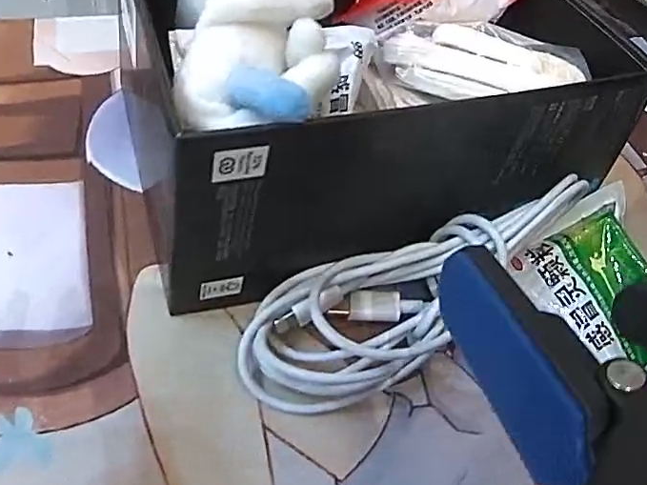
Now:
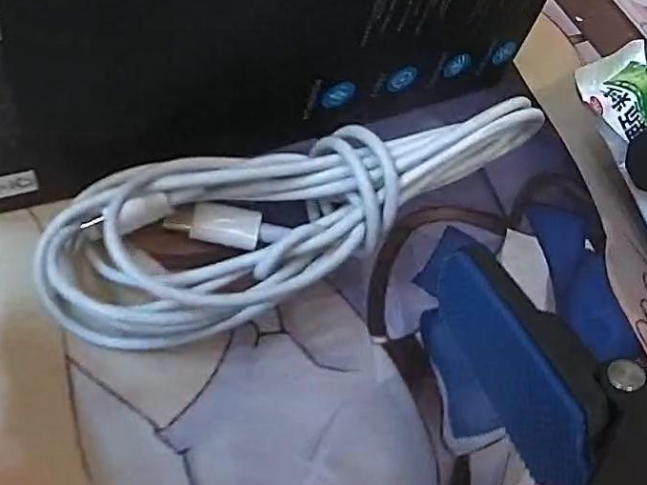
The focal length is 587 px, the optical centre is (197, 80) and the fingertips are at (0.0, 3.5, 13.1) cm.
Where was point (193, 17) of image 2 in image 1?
[393, 162]
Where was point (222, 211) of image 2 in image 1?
[369, 296]
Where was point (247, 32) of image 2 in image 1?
[423, 174]
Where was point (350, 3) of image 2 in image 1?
[492, 153]
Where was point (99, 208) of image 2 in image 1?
[300, 299]
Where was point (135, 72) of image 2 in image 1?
[342, 202]
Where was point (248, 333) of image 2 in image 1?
[404, 405]
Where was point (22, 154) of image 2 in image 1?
[242, 263]
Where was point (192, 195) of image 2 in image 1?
[355, 285]
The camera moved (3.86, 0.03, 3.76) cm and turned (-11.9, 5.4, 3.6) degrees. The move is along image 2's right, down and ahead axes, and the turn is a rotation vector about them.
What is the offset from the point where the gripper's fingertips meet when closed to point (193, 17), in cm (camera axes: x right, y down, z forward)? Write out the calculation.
Same point in image 1: (393, 162)
Lens distortion: too large to triangulate
Depth by eye ≈ 11.4 cm
Right of the camera = (x − centre x) × depth / focal length = (193 − 197) × 11.4 / 587 = -0.1 cm
Down from the camera = (y − centre y) × depth / focal length = (17 − 80) × 11.4 / 587 = -1.2 cm
From the fingertips = (right, down, depth) − fingertips = (-0.1, -1.2, 11.4) − (0.0, 3.5, 13.1) = (-0.1, -4.7, -1.7) cm
Between the fingers? no
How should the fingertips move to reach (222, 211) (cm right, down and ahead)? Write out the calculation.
Same point in image 1: (369, 296)
Lens distortion: too large to triangulate
Depth by eye ≈ 13.7 cm
Right of the camera = (x − centre x) × depth / focal length = (222 − 197) × 13.7 / 587 = 0.6 cm
Down from the camera = (y − centre y) × depth / focal length = (211 − 80) × 13.7 / 587 = 3.1 cm
From the fingertips = (right, down, depth) − fingertips = (0.6, 3.1, 13.7) − (0.0, 3.5, 13.1) = (0.6, -0.4, 0.6) cm
Between the fingers? maybe
